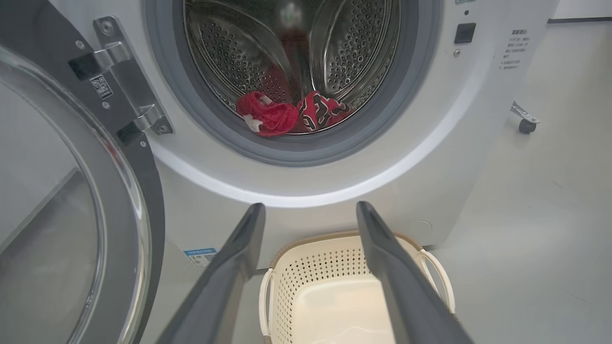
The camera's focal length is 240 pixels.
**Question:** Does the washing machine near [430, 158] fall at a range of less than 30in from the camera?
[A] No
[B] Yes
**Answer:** [B] Yes

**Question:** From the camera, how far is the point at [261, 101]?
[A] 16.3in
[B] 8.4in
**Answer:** [A] 16.3in

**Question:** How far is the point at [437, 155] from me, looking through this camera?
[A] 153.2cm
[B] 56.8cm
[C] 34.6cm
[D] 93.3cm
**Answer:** [C] 34.6cm

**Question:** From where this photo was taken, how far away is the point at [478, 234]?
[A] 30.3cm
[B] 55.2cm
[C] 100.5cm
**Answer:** [B] 55.2cm

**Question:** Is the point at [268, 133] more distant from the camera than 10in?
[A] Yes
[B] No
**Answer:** [A] Yes

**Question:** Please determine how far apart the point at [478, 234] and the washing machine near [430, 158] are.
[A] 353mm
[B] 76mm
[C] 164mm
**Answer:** [A] 353mm

